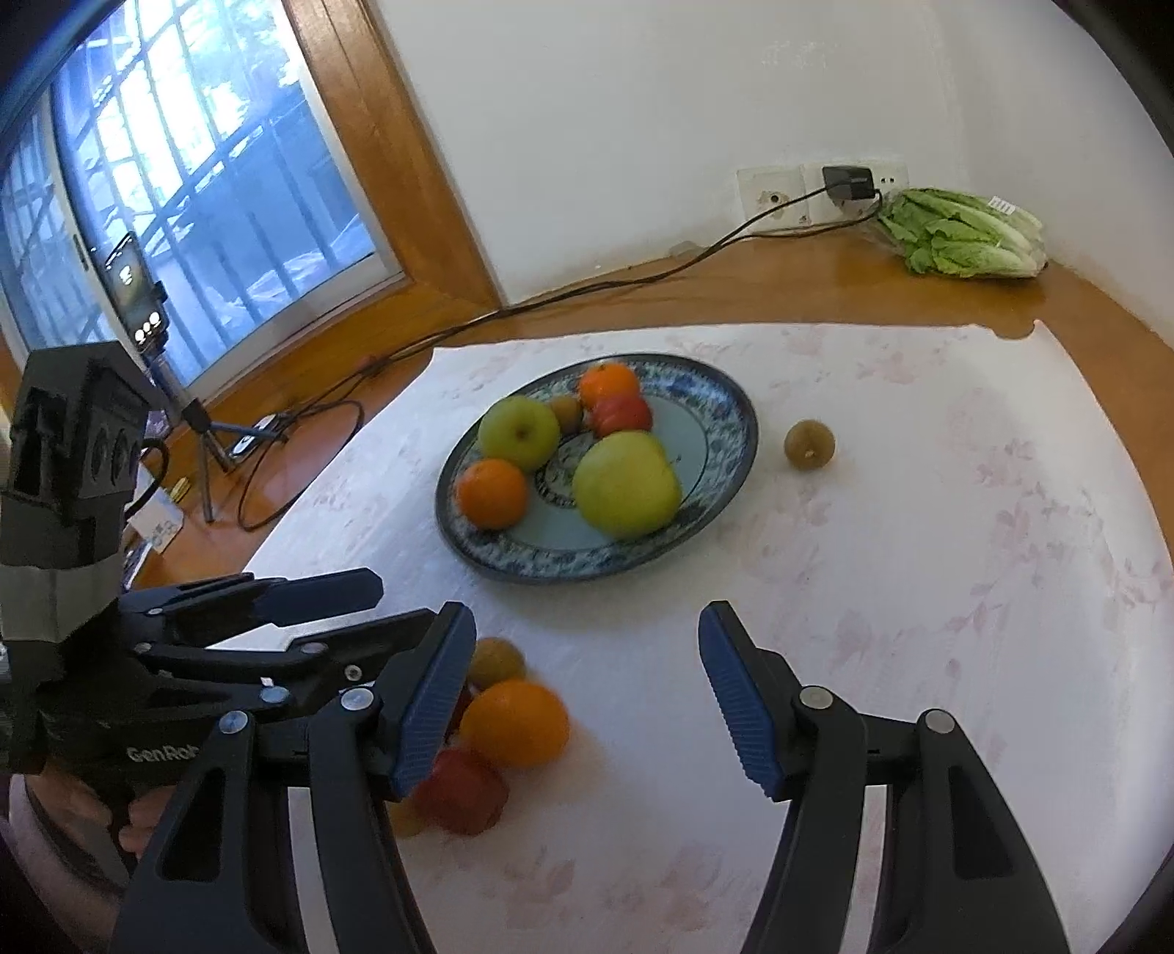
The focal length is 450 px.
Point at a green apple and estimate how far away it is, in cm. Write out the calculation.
Location: (625, 488)
Endpoints: (601, 439), (647, 533)
Span in the image = sqrt((647 - 601)**2 + (533 - 439)**2) = 105 px
Real span ~ 4.2 cm
Depth = focal length * real span / span in the image = 450 * 4.2 / 105 = 18.0 cm
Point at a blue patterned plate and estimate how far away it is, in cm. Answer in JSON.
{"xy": [703, 419], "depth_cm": 23.9}
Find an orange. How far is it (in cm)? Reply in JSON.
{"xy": [519, 726], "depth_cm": 12.9}
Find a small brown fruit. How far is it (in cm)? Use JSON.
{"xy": [808, 445], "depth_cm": 18.9}
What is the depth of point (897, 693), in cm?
11.7
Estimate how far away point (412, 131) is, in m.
0.36
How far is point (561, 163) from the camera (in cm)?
42.1
